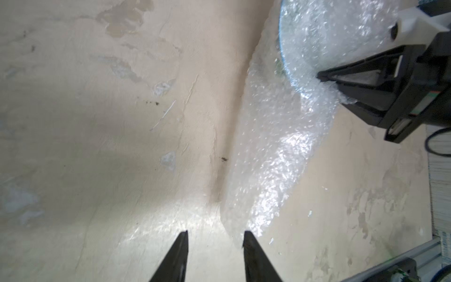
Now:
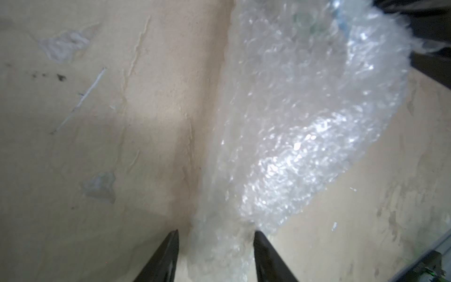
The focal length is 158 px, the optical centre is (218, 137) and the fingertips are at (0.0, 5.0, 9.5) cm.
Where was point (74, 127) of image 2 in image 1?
[160, 128]
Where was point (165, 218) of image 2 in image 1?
[199, 184]
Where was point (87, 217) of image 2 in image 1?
[161, 175]
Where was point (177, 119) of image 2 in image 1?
[208, 128]
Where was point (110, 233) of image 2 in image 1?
[171, 187]
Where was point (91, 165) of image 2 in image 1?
[165, 148]
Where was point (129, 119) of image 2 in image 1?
[184, 126]
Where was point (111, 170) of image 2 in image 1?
[174, 152]
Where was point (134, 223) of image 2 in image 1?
[183, 183]
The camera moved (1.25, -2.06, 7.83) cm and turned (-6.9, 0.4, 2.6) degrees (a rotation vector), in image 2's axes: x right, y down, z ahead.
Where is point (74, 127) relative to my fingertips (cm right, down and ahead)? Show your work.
In image 1: (160, 128)
Lens distortion: small
Without the rotation = (160, 128) rotated by (6.9, -0.4, -2.6) degrees = (157, 111)
Shift in x = 157 - 74 = 83 px
Pixels from centre = 157 - 218 = -61 px
Depth = (focal length * move right - pixels from centre * move ahead) / shift = (158 * 1.25 - (-61) * 7.83) / 83 = (197.5 - (-477.63)) / 83 = 675.13 / 83 = 8.1 cm
Right of the camera = (x - centre x) * depth / focal length = (74 - 218) * 8.1 / 158 = -7.4 cm
Down from the camera = (y - centre y) * depth / focal length = (127 - 137) * 8.1 / 158 = -0.5 cm
Offset = (right, down, depth) - fingertips = (-7.4, -0.5, 8.1) - (0.0, 5.0, 9.5) = (-7.4, -5.5, -1.4) cm
If I closed now, would that point be between the fingertips? no
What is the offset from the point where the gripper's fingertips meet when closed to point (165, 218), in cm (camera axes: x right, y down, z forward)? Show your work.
In image 1: (199, 184)
Lens distortion: small
Without the rotation = (199, 184) rotated by (6.9, -0.4, -2.6) degrees = (200, 165)
Shift in y = 165 - 218 = -53 px
Pixels from centre = 165 - 137 = 28 px
Depth = (focal length * move down - pixels from centre * move ahead) / shift = (158 * (-2.06) - 28 * 7.83) / (-53) = (-325.48 - 219.24) / (-53) = -544.72 / (-53) = 10.3 cm
Right of the camera ≈ -3.5 cm
Down from the camera ≈ 5.0 cm
Offset = (right, down, depth) - fingertips = (-3.5, 5.0, 10.3) - (0.0, 5.0, 9.5) = (-3.5, 0.0, 0.8) cm
If I closed now, would that point be between the fingertips? maybe
